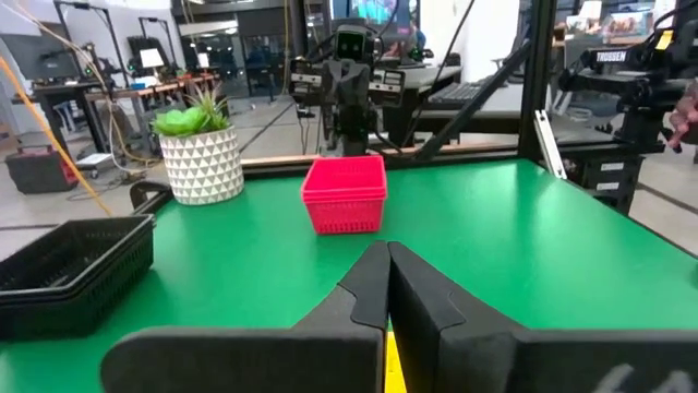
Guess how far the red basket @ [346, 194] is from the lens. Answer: Somewhere near 0.461 m.
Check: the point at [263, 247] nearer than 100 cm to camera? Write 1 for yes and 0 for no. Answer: 1
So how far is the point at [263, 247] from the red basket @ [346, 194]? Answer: Close to 0.133 m.
